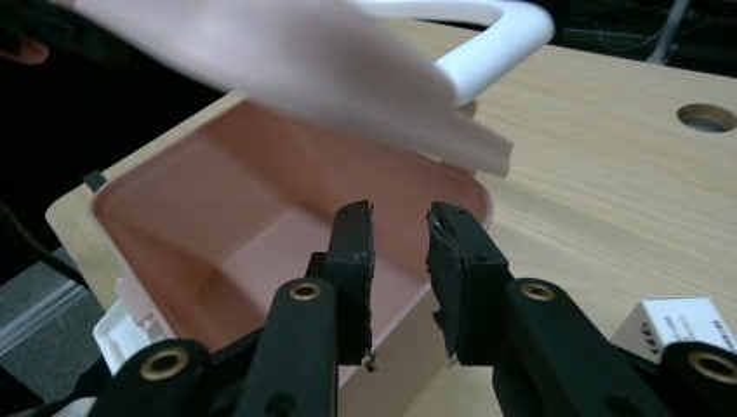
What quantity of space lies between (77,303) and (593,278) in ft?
4.48

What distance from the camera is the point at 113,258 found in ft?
1.24

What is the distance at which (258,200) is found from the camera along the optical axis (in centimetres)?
34.4

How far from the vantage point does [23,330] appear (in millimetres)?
1081

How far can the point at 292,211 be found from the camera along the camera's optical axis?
382 mm

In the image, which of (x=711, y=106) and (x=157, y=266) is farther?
(x=711, y=106)

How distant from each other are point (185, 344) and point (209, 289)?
0.30 metres

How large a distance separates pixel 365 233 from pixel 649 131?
1.370ft

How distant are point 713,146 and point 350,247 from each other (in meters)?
0.43

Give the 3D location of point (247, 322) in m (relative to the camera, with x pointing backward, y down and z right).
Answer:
(-0.307, 0.092, -0.097)

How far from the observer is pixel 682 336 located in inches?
6.42

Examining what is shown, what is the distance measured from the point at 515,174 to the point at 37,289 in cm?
144.4

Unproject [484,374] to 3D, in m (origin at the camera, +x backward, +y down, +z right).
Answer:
(-0.253, 0.112, 0.079)

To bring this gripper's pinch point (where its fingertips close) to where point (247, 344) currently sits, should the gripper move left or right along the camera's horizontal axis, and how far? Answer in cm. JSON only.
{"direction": "left", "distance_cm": 3.0}

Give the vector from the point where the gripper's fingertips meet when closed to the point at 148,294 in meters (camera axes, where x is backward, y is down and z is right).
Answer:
(-0.079, 0.035, -0.121)

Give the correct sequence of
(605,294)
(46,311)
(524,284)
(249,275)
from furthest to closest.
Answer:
(46,311) > (249,275) > (605,294) > (524,284)

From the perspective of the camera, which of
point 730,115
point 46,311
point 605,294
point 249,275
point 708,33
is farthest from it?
point 708,33

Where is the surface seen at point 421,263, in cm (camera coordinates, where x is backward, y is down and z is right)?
(-30.4, 4.4, 4.4)

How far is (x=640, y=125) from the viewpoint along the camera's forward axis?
1.264ft

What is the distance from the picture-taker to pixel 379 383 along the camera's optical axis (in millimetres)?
176

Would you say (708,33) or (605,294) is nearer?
(605,294)

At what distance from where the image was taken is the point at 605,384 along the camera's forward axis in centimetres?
5.0

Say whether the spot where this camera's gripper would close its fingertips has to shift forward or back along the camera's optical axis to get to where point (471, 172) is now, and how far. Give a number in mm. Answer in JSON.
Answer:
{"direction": "forward", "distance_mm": 90}

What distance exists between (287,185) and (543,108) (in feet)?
0.98

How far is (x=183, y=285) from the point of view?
1.044 ft

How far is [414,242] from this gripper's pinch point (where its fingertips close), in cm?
18.4

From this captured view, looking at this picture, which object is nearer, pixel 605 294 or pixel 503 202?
pixel 605 294
